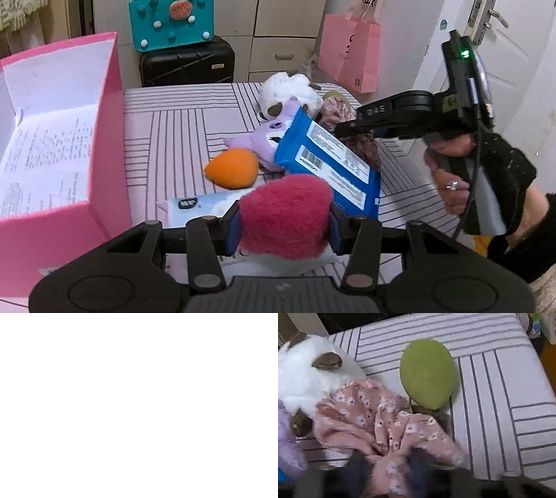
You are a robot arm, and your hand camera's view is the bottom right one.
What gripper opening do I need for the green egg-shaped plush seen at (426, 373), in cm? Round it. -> 4 centimetres
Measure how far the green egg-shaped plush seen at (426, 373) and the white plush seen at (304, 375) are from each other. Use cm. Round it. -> 8 centimetres
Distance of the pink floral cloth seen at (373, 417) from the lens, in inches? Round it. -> 6 inches
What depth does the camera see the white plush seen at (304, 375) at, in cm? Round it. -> 18 centimetres
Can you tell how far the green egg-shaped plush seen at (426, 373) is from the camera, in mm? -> 186 millimetres
